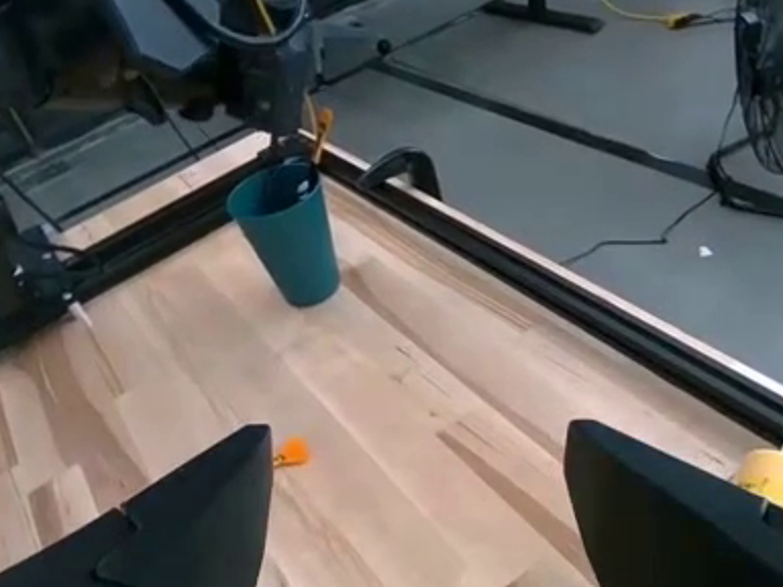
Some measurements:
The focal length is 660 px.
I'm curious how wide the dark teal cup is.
2.6 in
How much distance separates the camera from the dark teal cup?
22.8 in
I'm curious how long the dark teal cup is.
4.9 in
